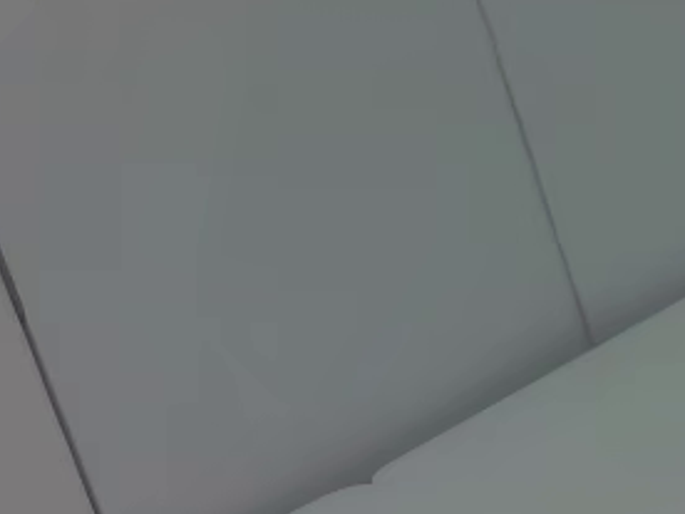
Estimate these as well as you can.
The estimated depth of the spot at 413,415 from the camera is 41.2 in.
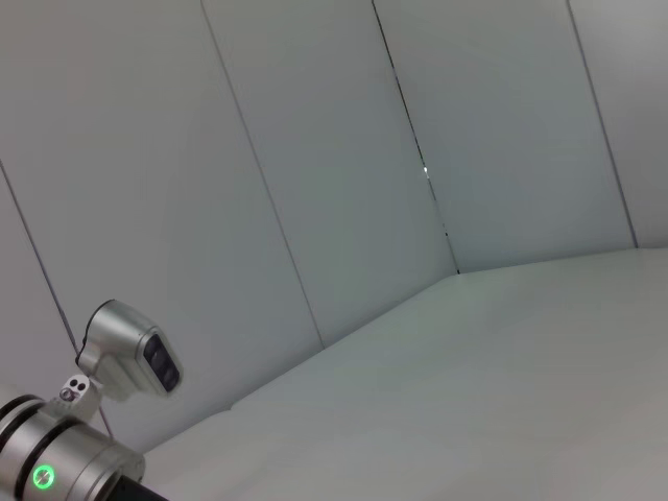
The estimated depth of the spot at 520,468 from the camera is 20.3 in.
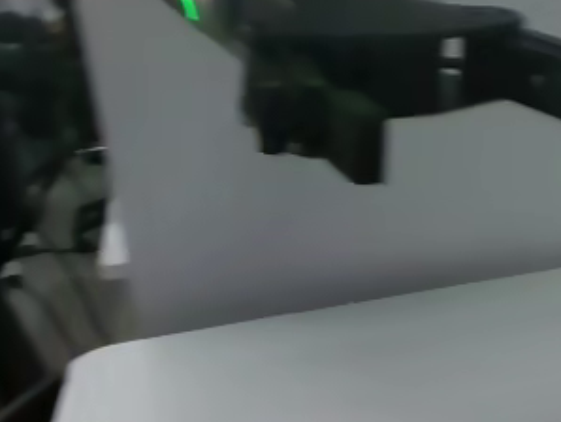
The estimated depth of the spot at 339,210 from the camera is 32.5 in.
